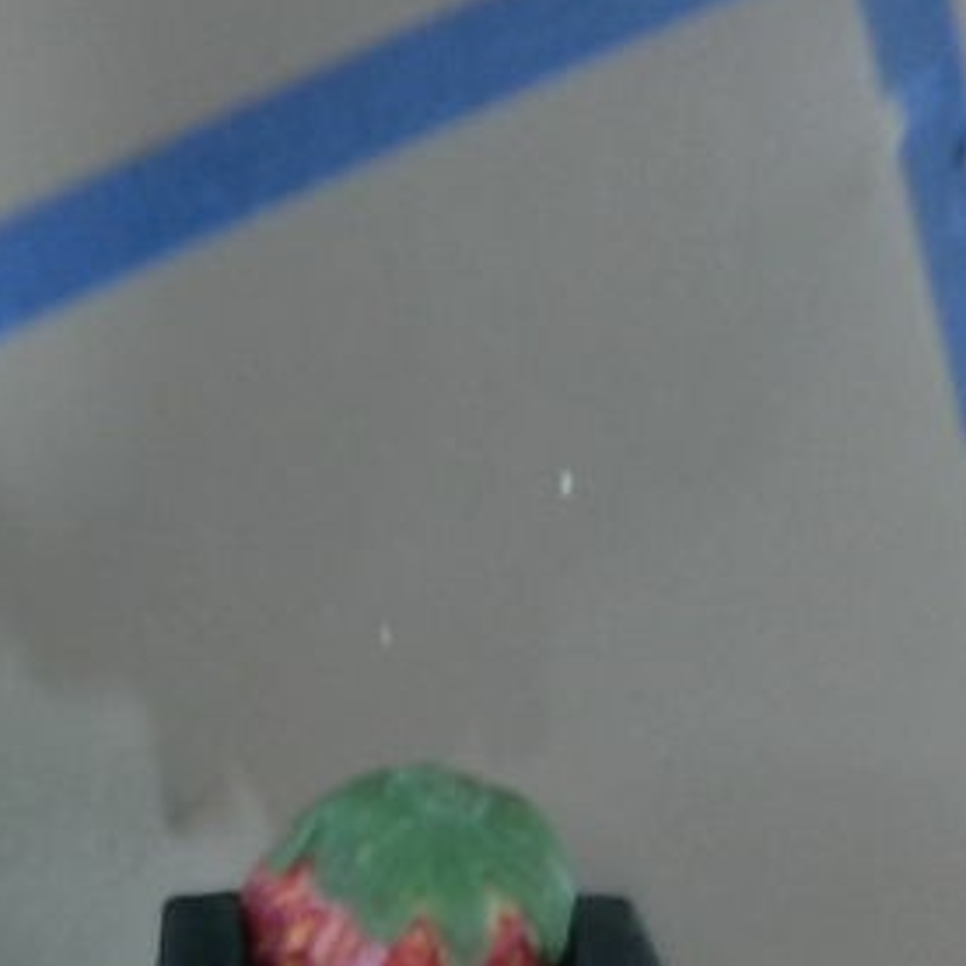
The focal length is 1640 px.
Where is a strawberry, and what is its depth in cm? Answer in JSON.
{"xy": [411, 904], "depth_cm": 13.3}
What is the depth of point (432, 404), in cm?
15.2
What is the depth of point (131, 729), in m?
0.154
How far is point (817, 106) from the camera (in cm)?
15.1
